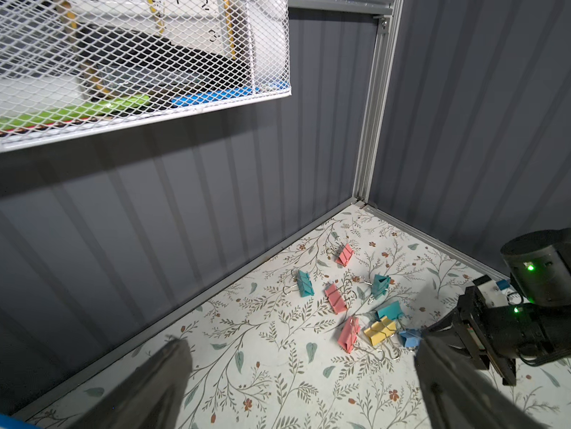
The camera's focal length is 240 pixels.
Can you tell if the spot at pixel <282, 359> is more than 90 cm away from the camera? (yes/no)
no
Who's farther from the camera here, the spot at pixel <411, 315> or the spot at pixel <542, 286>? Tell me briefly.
Probably the spot at pixel <411, 315>.
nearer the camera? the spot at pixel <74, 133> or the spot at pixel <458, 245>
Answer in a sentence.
I'd say the spot at pixel <74, 133>.
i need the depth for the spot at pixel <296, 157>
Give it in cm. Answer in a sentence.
That's 54.0 cm.
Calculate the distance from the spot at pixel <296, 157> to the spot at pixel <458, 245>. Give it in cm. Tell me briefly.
Straight line: 47.8 cm.
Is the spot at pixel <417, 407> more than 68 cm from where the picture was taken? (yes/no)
no
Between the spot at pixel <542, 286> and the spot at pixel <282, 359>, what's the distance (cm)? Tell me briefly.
~34.3 cm
